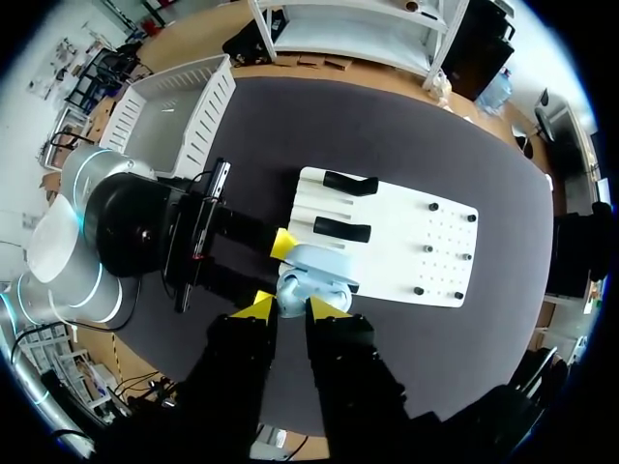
### From the camera's point of view, is pixel column 177, row 101 or pixel column 396, row 107 farther away? Answer in a sentence.
Of pixel column 396, row 107 and pixel column 177, row 101, the more distant from the viewpoint is pixel column 177, row 101.

### Check whether the distance from the camera to pixel column 190, row 141 exceeds 4.9 in. Answer yes or no.
Yes

### From the camera, how far is pixel column 315, row 217? Answer in a sentence.
Pixel column 315, row 217 appears at a camera distance of 9.8 in.

### Which sits in front relative to the camera, pixel column 409, row 350 or pixel column 164, row 131? Answer in a sentence.
Between pixel column 409, row 350 and pixel column 164, row 131, the one more in the foreground is pixel column 409, row 350.

